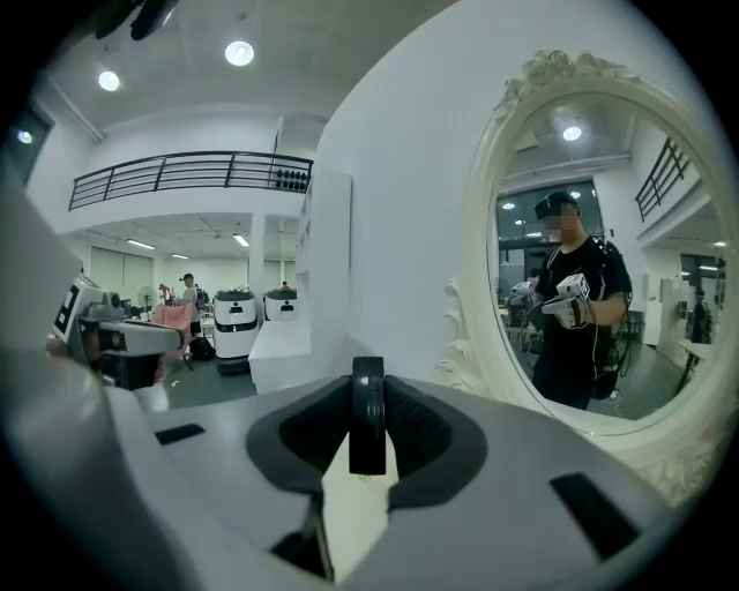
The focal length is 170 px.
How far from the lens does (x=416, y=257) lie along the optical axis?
1.774 feet

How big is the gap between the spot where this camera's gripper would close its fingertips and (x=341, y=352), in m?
0.902

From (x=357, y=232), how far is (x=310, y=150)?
13.062ft

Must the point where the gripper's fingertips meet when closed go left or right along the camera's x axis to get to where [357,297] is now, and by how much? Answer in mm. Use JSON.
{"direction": "left", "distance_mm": 55}

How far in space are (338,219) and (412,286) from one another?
705 millimetres

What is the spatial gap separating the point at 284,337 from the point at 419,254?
1164 millimetres

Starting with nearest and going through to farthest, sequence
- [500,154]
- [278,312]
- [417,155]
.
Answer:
[500,154]
[417,155]
[278,312]

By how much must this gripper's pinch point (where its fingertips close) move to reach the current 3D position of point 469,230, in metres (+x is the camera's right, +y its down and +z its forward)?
(0.205, -0.176, 0.199)

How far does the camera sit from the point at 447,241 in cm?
42.8

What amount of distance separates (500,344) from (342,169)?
152.4 centimetres

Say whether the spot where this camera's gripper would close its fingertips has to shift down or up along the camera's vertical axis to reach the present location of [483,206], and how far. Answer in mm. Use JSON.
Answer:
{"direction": "up", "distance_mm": 221}

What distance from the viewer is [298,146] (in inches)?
124.69

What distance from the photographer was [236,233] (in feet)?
10.838

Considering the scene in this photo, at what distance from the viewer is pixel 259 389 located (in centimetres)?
84.5

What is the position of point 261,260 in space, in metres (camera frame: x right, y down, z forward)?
(-1.782, -0.536, 2.609)

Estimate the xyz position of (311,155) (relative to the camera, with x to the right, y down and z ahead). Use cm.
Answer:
(-131.7, -314.4, 327.4)

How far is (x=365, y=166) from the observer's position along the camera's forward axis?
0.865 meters

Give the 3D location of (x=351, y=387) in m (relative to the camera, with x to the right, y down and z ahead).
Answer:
(-0.010, 0.057, 0.097)

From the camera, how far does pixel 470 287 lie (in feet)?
1.005

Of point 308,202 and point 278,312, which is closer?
point 308,202

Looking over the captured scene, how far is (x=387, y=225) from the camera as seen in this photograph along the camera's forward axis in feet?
2.240

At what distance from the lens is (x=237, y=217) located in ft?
8.333

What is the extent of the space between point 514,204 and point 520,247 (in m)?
0.085

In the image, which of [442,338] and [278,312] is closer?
[442,338]

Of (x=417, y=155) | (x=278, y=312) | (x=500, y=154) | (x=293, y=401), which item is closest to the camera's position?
(x=293, y=401)

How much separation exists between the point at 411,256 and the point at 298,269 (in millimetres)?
1298

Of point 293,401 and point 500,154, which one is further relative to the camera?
point 500,154
